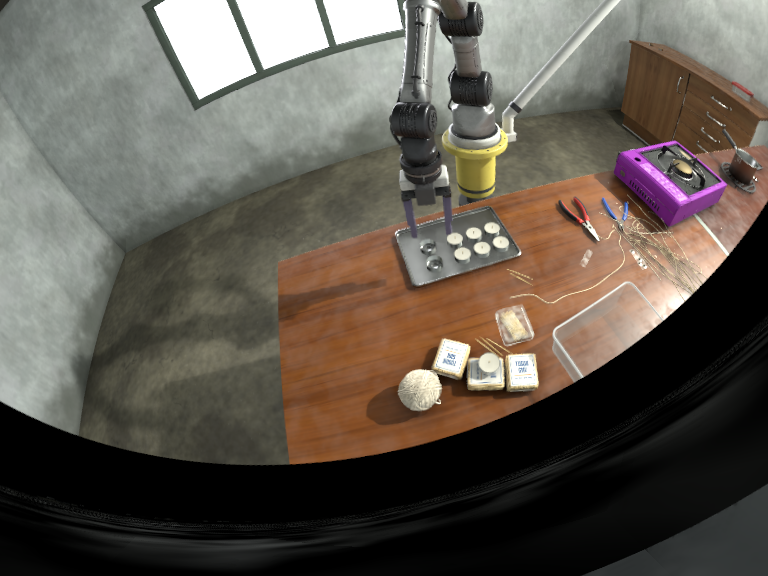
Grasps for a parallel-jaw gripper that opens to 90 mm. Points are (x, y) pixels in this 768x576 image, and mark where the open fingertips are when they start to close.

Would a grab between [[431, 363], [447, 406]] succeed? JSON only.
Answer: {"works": false, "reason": "slips"}

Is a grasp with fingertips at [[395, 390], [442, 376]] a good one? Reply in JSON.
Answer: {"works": true}

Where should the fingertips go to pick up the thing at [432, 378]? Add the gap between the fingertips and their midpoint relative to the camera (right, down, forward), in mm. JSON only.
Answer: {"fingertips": [[395, 399], [444, 382]], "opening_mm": 90, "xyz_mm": [63, 177, 548]}

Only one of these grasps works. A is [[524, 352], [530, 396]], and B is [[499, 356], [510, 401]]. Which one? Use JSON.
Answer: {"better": "A", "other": "slips"}

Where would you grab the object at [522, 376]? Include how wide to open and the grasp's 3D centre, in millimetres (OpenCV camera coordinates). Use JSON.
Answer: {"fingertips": [[513, 352], [527, 396]], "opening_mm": 89, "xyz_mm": [247, 156, 551]}

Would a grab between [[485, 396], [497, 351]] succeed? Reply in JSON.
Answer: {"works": true}

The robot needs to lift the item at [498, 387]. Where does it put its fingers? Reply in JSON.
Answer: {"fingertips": [[462, 373], [508, 372]]}

